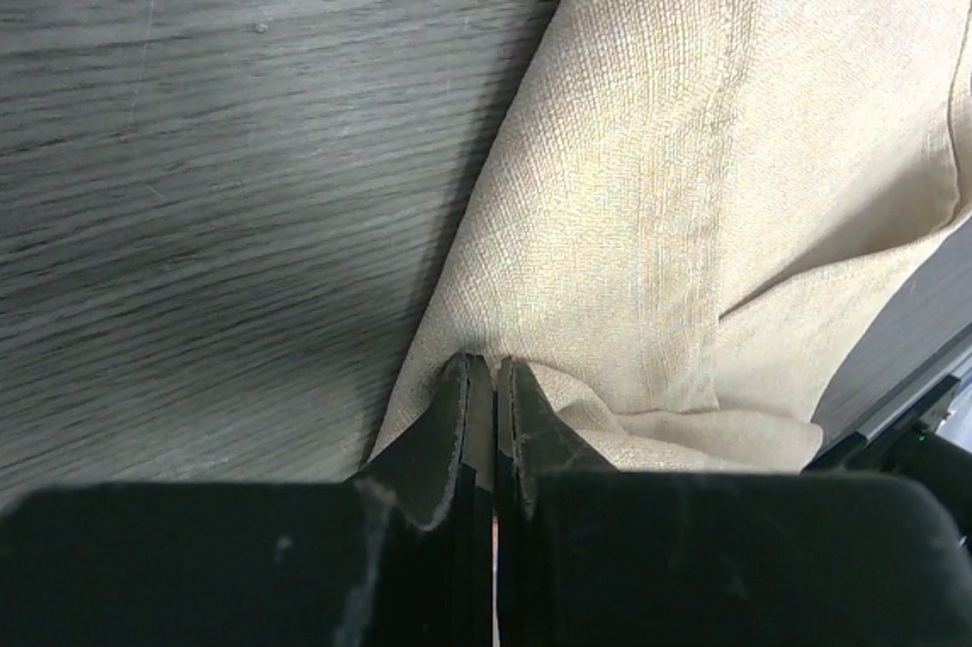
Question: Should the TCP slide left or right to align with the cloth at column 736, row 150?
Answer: Right, that's it.

